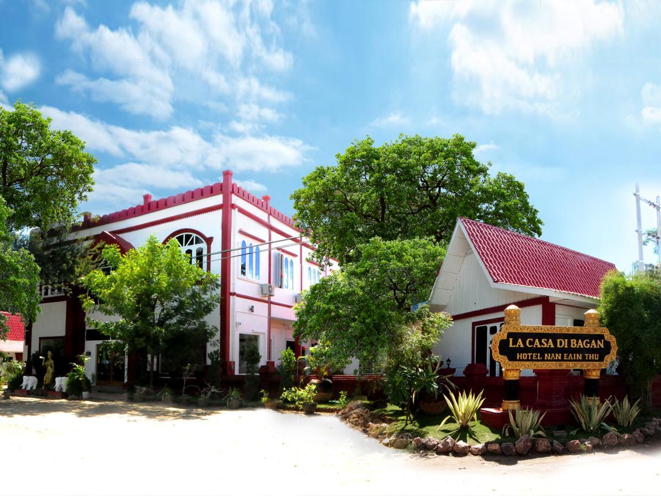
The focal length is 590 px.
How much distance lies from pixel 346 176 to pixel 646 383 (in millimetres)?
13645

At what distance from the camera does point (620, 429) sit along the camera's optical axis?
1169 centimetres

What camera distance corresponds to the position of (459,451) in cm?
1034

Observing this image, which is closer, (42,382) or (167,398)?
(167,398)

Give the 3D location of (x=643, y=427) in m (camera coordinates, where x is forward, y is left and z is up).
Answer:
(11.68, -6.24, -3.59)

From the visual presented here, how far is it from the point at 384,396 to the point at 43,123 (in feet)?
52.6

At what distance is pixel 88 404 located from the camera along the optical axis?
19312mm

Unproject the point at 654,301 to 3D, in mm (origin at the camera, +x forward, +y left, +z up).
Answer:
(12797, -7076, -1162)

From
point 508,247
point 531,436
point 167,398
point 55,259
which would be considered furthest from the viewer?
point 55,259

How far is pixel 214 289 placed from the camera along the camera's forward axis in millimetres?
22703

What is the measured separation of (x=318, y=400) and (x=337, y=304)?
17.2 ft

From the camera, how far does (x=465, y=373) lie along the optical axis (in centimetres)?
1352

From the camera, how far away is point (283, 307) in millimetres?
27484

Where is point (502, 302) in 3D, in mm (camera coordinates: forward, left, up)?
(15125, -4434, -1402)

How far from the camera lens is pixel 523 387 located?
11.9 m

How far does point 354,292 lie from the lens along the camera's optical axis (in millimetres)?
15695

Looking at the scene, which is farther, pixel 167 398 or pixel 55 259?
pixel 55 259

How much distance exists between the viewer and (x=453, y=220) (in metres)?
22.5

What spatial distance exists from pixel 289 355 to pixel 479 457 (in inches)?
470

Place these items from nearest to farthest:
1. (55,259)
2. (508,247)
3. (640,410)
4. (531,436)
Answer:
(531,436)
(640,410)
(508,247)
(55,259)

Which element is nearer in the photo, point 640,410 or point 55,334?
point 640,410

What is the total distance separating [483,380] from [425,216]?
1132 centimetres

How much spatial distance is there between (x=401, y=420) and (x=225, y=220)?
1283 cm
